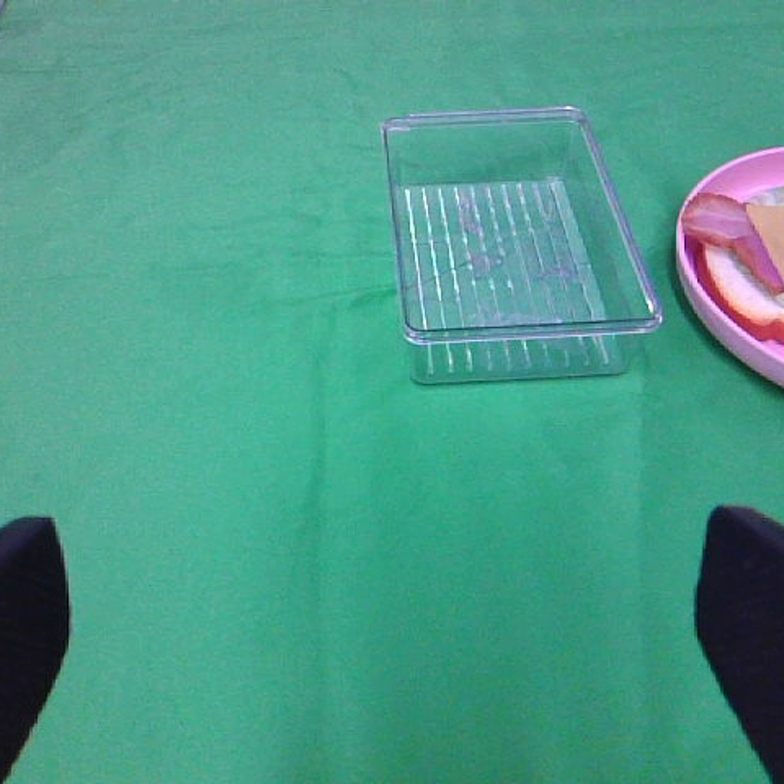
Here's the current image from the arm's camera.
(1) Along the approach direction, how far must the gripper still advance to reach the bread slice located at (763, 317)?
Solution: 32.4 centimeters from the fingertips.
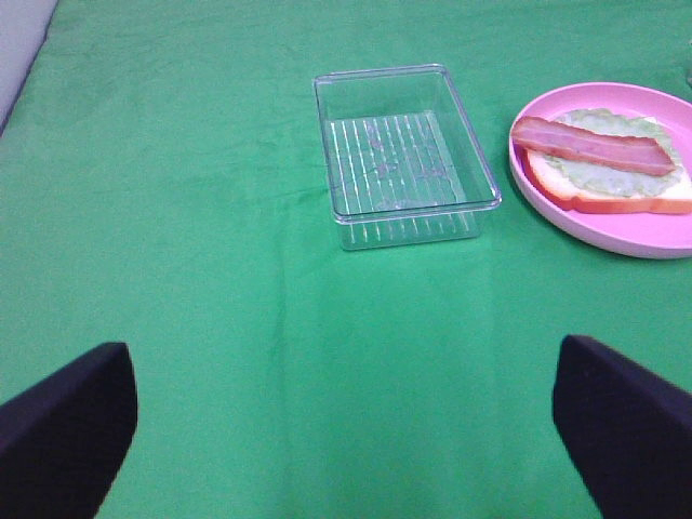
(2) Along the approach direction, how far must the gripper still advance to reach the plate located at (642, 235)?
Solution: 31.5 centimeters from the fingertips.
